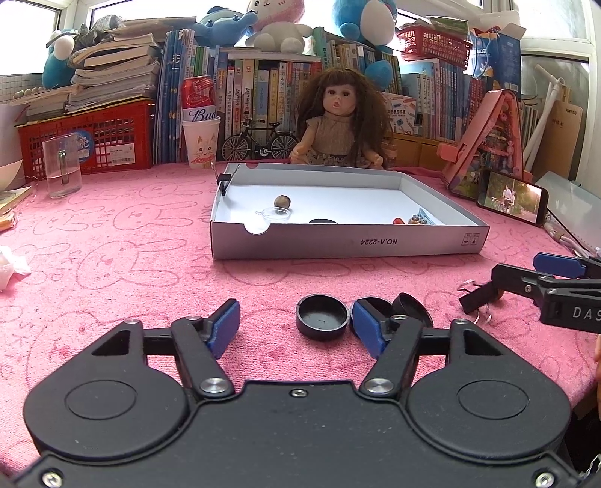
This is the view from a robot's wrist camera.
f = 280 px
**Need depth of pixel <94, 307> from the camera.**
16.0 centimetres

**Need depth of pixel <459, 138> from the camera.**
70.1 centimetres

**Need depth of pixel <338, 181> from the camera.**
45.9 centimetres

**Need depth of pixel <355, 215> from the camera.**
35.3 centimetres

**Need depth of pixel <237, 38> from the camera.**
52.3 centimetres

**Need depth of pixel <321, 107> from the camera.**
52.2 centimetres

